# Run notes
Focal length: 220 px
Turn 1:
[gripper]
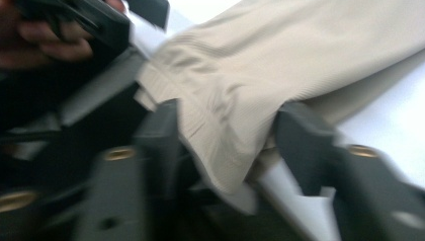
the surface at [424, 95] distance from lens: 13.4 cm
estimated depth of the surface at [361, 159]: 6.9 cm
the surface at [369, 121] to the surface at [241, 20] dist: 13.9 cm
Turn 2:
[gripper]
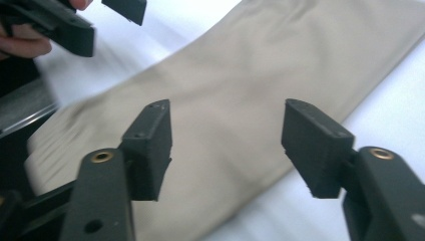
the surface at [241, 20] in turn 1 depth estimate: 20.7 cm
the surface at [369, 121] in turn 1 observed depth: 12.8 cm
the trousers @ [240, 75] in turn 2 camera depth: 21.1 cm
